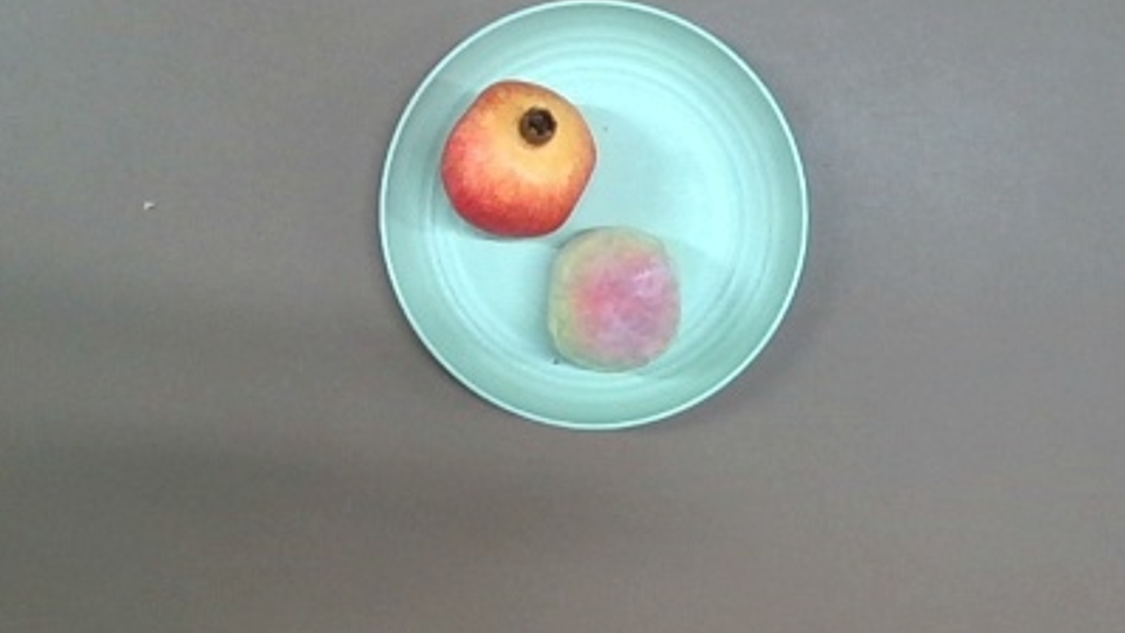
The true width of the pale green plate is twenty-two centimetres.
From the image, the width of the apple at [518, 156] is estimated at seven centimetres.
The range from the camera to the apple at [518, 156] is fifty centimetres.
